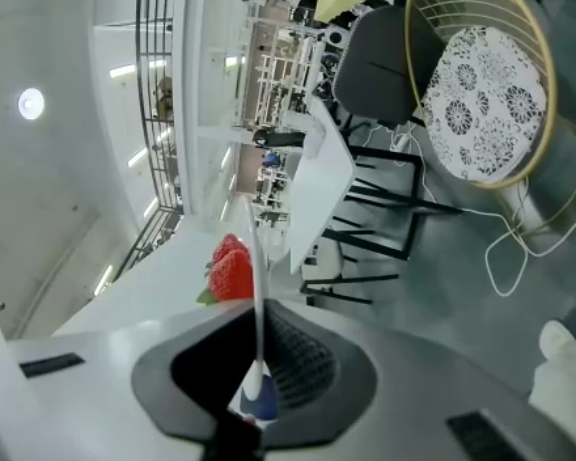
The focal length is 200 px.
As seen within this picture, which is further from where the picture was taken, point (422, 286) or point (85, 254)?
point (85, 254)

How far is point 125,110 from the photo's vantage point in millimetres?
3943

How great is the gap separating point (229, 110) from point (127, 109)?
322.7 centimetres

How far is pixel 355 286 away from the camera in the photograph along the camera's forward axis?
6.041 ft

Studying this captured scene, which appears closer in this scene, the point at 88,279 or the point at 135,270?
the point at 135,270

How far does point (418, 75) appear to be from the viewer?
0.54 m

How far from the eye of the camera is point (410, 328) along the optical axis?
3.676ft

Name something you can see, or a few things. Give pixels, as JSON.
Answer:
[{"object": "strawberries", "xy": [231, 269]}]

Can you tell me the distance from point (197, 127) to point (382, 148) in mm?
3334

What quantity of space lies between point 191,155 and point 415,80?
4195mm

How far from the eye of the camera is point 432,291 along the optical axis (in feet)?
3.36

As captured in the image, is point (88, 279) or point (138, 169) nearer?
point (88, 279)

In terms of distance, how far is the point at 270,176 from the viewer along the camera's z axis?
7.30 meters

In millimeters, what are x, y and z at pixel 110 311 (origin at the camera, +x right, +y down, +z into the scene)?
(-1912, 978, 1649)

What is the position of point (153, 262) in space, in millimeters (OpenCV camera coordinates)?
(-1768, 479, 2299)

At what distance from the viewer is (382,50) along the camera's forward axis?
47.1 centimetres

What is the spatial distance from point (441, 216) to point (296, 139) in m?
1.59

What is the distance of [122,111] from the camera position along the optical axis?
3873 millimetres
